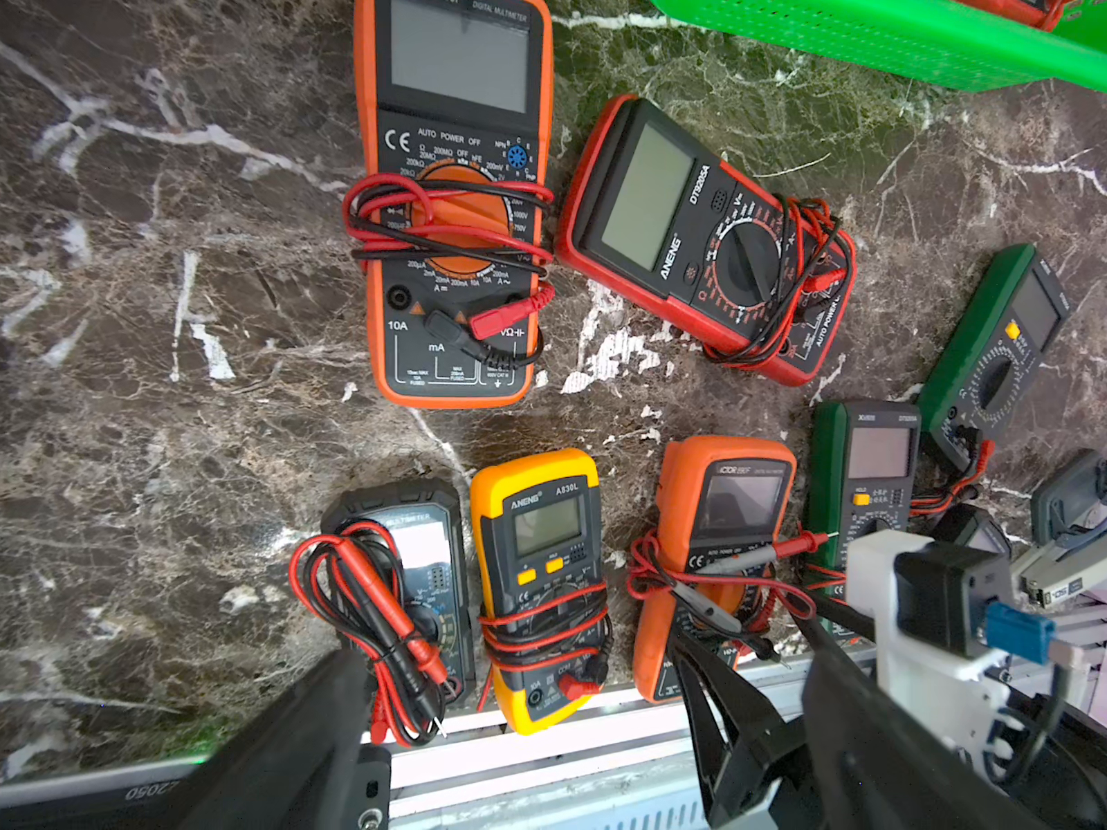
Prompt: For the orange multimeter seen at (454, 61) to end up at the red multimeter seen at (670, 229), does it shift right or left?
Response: Right

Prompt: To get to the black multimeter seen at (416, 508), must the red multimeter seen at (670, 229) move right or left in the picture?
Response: Left

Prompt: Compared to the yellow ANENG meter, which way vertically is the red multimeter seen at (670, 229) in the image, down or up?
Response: Up

